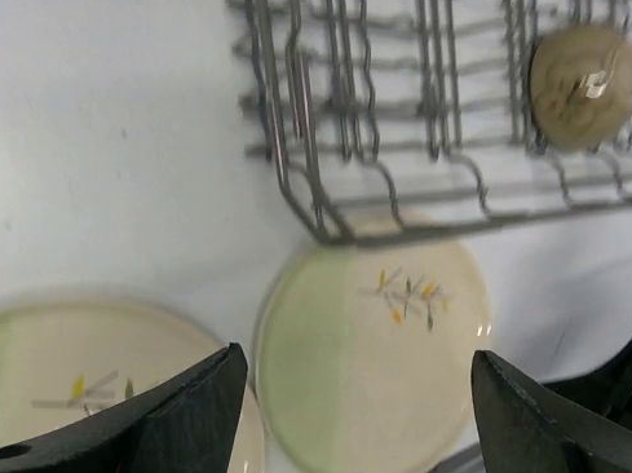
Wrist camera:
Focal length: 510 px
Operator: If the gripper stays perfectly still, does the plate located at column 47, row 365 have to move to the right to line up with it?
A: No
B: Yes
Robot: B
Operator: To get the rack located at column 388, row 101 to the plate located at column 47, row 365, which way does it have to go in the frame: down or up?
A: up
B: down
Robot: B
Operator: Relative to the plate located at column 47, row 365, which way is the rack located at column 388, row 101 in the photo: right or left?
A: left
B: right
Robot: B
